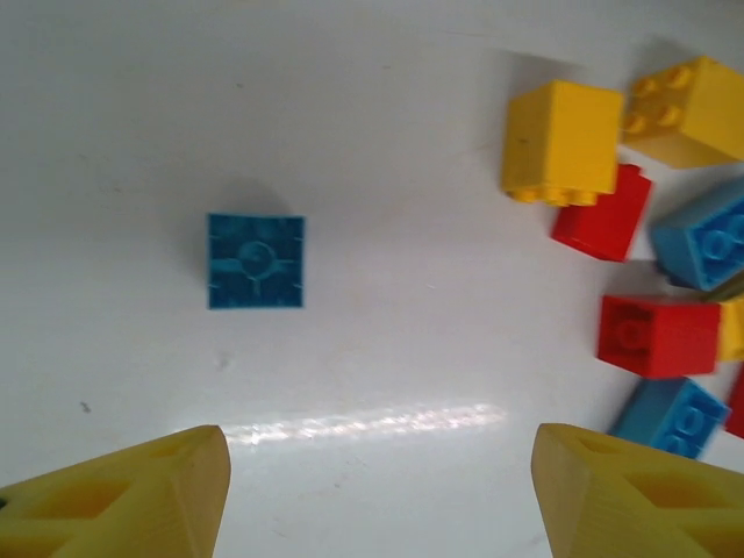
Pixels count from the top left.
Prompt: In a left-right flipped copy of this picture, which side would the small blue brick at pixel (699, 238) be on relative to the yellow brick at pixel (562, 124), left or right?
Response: Left.

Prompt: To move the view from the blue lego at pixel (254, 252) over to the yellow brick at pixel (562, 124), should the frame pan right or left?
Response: Right.

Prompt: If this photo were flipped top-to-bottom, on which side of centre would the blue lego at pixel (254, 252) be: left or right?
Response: Left.

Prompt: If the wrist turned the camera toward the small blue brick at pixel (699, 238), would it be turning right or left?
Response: Right.

